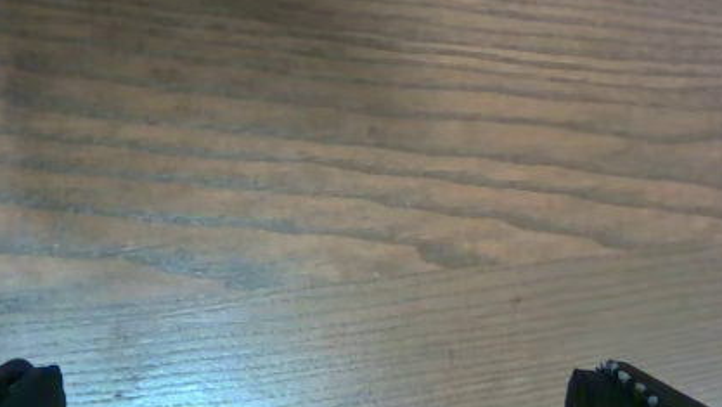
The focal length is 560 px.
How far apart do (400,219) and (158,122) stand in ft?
0.331

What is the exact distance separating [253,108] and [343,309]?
8.5 centimetres

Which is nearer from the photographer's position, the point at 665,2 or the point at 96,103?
the point at 96,103

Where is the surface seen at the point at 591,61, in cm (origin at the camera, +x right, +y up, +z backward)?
(10.5, 6.5, -26.4)

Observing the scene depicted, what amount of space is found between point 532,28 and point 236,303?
0.172m

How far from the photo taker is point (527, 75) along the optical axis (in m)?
0.250

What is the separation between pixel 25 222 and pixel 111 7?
0.256 feet

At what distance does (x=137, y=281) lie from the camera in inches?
7.56

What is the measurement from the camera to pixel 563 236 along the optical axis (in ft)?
0.860

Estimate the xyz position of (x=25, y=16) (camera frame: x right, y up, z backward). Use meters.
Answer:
(-0.110, 0.061, -0.174)

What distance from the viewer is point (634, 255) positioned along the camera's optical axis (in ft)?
0.916

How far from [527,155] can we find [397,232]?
0.231 ft

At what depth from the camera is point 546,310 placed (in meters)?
0.260

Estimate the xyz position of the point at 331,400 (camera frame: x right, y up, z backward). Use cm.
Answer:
(-1.2, -7.8, -22.3)

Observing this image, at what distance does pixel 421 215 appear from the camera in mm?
234

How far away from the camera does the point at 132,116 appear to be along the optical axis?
189 mm

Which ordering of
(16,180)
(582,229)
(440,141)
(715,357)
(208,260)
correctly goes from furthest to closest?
(715,357) > (582,229) > (440,141) > (208,260) > (16,180)

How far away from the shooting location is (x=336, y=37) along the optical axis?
0.708 feet

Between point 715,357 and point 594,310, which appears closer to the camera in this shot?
point 594,310

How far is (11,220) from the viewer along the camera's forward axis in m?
0.176

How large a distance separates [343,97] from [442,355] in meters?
0.115

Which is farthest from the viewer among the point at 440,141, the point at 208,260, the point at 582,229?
the point at 582,229

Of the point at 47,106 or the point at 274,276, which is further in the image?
the point at 274,276
